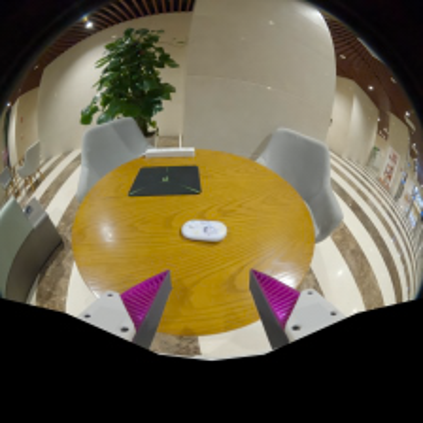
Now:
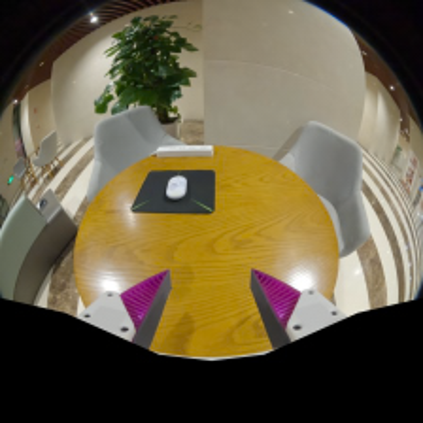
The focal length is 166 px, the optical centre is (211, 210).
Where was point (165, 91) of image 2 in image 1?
[147, 104]
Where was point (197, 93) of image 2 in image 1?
[174, 109]
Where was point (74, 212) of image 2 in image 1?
[57, 222]
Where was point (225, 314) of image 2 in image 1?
[223, 265]
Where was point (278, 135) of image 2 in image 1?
[250, 142]
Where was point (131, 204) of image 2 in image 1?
[127, 191]
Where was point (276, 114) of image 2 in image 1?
[248, 123]
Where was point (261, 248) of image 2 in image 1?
[244, 216]
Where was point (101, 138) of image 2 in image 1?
[88, 146]
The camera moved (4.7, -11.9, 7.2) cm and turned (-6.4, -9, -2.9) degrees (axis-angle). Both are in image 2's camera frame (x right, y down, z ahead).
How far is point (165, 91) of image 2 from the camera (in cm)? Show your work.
In image 1: (147, 104)
Lens distortion: too large to triangulate
Estimated depth ≈ 114.3 cm
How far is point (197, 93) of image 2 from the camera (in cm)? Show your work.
In image 1: (174, 109)
Lens distortion: too large to triangulate
Estimated depth ≈ 296.9 cm
